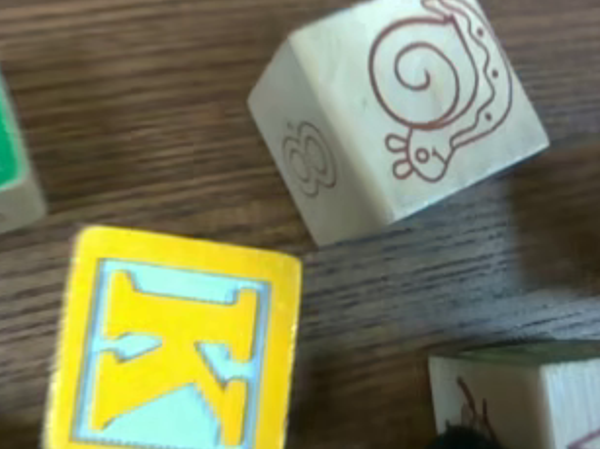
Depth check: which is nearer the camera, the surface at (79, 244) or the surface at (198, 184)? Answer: The surface at (79, 244).
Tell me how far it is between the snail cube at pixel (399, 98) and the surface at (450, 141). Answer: 1.0 centimetres.
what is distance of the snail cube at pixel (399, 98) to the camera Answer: 9.3 centimetres.
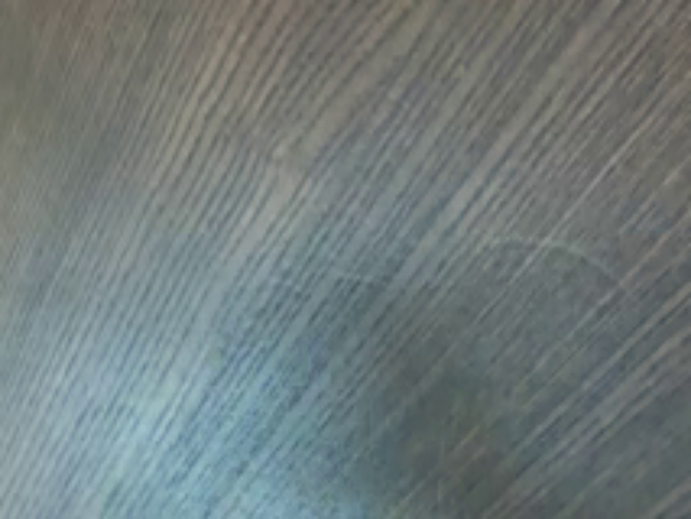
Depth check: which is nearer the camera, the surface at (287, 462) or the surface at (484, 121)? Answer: The surface at (484, 121).
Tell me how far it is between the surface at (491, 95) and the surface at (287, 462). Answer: 9.8 centimetres.
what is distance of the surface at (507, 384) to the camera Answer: 21.5 centimetres.
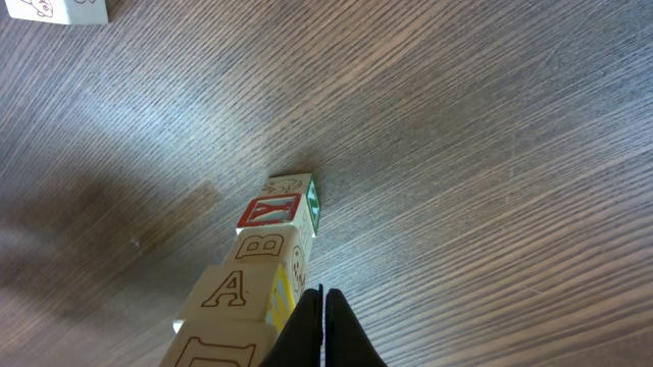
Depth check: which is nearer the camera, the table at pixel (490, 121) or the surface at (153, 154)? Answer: The table at pixel (490, 121).
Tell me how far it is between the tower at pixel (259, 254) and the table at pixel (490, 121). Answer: 14.4 centimetres.
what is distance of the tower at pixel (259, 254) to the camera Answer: 14.0 centimetres.
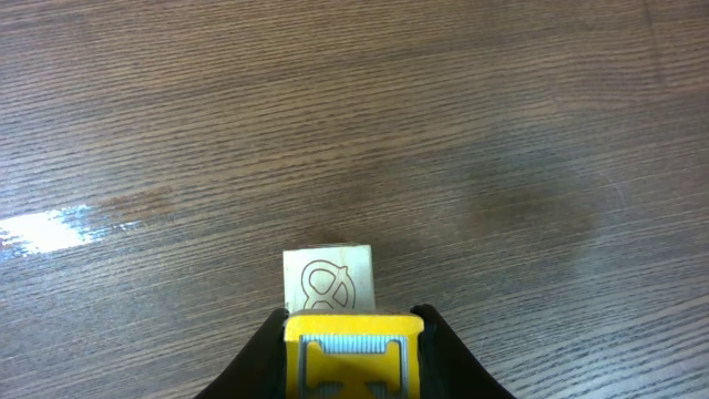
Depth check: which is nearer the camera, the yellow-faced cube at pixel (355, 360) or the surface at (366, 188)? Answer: The yellow-faced cube at pixel (355, 360).
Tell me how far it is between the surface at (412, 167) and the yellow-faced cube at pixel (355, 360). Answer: 12.8 centimetres.
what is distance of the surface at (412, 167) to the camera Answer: 18.9 centimetres.
